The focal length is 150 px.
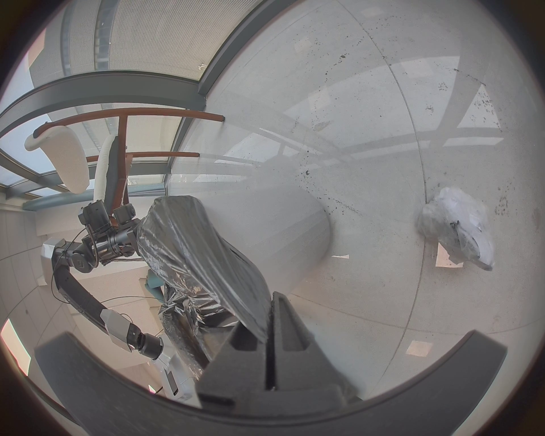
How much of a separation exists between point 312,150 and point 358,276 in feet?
0.890

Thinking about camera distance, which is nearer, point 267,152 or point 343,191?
point 343,191

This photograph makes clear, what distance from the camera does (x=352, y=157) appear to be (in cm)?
23.2

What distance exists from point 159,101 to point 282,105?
0.745m

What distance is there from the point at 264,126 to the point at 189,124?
988 millimetres

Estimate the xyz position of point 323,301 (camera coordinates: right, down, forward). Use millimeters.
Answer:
(119, 193, 305)

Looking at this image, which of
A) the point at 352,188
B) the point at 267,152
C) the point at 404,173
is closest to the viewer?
the point at 404,173

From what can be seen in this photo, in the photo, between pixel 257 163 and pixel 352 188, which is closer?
pixel 352 188

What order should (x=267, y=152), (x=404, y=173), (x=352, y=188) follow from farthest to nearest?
1. (x=267, y=152)
2. (x=352, y=188)
3. (x=404, y=173)

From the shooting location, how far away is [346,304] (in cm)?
26.4

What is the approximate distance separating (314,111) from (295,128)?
0.057 m

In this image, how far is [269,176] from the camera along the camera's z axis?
1.245 feet

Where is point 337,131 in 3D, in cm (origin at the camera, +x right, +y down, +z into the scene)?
(12.5, -16.7, 24.2)

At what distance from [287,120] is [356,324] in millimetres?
492

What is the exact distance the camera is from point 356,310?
246 mm

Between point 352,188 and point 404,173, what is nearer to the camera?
point 404,173

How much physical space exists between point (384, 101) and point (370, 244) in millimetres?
254

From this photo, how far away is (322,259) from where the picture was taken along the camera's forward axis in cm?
30.2

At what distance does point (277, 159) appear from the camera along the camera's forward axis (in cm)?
35.4

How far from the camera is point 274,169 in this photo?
0.366 metres

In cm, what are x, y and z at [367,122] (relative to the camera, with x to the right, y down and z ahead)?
(16.6, -16.7, 20.0)

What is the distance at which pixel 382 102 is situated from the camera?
0.171 metres

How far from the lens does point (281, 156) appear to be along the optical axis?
0.345 metres
